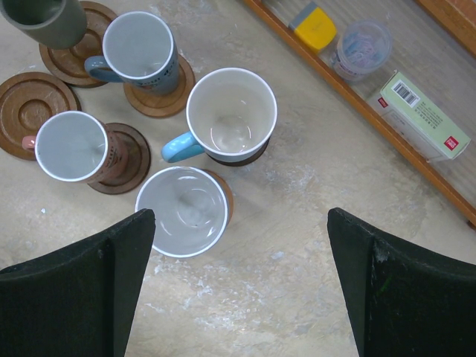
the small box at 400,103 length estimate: 11 centimetres
